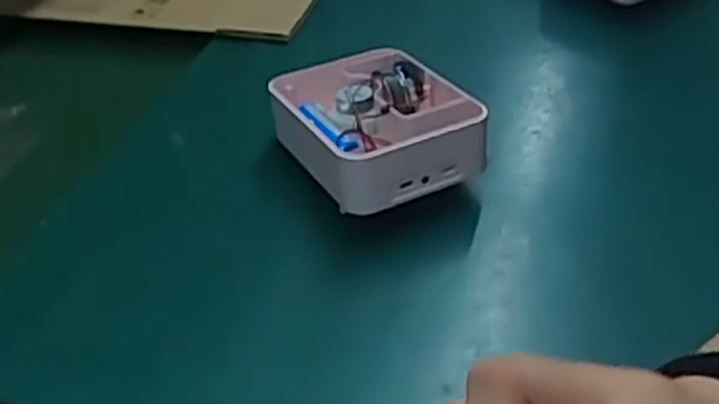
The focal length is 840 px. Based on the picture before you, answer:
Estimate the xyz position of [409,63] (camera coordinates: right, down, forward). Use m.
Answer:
(0.034, -0.092, 0.554)

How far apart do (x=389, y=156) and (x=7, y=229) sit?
0.23 metres

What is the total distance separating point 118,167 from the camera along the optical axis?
543mm

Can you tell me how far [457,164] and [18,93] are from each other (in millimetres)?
367

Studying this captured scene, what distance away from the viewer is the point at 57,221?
1.701ft

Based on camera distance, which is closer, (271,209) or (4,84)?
(271,209)

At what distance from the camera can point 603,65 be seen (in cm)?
68.6

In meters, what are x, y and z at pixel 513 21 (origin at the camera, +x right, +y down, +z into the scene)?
(0.136, -0.160, 0.726)

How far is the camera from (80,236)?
0.51 meters

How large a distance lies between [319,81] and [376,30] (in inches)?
6.88

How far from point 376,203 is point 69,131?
0.996ft

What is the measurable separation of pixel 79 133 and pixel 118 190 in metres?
0.16

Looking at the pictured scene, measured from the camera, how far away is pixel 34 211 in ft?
1.71

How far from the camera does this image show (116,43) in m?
0.69

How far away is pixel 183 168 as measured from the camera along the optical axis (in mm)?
542

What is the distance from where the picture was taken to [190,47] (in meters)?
0.68

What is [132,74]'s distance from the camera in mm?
692

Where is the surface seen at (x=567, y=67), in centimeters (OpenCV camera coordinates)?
(17.3, -11.1, 68.1)

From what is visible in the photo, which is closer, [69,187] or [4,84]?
[69,187]

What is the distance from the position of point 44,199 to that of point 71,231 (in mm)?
30
